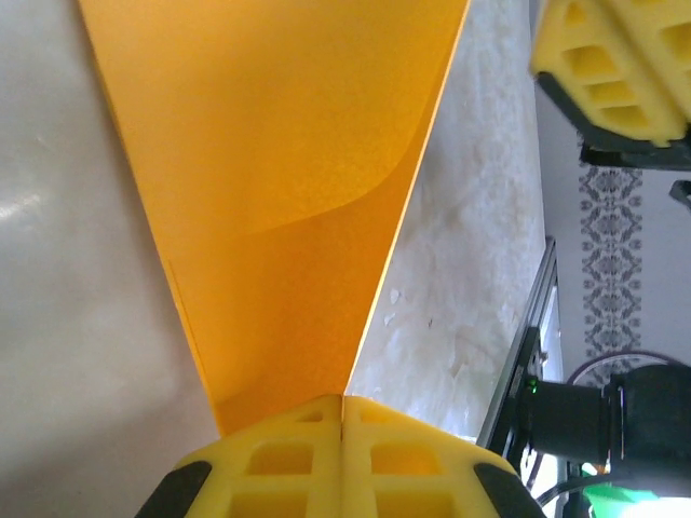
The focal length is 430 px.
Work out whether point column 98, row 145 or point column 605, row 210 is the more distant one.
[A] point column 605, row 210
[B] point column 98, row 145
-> [A] point column 605, row 210
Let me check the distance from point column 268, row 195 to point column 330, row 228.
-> 1.6cm
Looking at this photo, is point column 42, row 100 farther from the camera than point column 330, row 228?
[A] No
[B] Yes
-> [A] No
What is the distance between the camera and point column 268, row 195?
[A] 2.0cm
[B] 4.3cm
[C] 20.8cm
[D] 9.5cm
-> [D] 9.5cm
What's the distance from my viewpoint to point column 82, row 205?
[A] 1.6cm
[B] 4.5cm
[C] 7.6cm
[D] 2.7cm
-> [C] 7.6cm
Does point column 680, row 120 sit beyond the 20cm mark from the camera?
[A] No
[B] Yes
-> [A] No
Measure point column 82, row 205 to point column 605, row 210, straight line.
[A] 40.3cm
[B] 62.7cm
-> [B] 62.7cm
